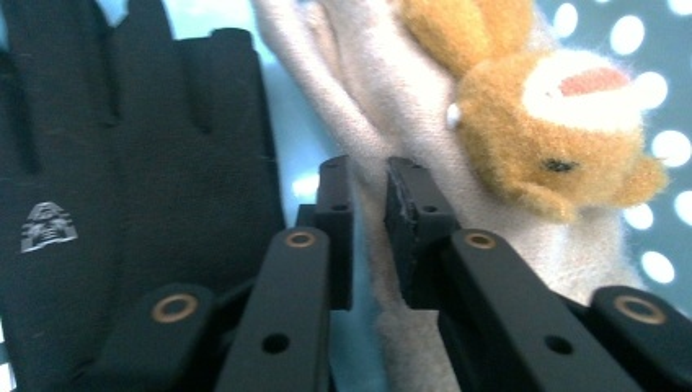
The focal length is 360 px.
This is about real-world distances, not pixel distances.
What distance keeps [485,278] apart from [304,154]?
8.4cm

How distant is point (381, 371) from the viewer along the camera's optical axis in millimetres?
120

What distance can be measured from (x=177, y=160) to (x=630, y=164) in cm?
10.8

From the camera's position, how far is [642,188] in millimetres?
71

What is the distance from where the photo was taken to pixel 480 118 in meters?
0.074

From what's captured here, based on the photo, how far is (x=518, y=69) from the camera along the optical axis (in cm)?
6.9

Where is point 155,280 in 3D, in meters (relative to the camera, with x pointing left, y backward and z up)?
(0.052, -0.097, -0.023)

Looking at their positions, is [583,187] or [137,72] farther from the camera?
[137,72]

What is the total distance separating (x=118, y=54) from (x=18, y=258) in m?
0.065

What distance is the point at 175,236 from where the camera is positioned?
9.9 centimetres

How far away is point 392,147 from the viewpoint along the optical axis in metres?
0.092

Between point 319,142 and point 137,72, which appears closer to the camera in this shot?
point 137,72

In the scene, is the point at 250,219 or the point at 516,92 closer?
the point at 516,92

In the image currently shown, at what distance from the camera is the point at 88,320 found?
0.096 metres

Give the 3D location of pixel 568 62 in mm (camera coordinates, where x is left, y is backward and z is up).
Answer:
(-41, -65, 25)

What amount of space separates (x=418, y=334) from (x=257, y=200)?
0.058 m

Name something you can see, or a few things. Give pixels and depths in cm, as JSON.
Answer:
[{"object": "black fabric glove", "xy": [139, 172], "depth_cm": 10.1}, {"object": "tan plush toy", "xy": [523, 123], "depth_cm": 6.7}]

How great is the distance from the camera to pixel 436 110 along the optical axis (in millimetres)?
83
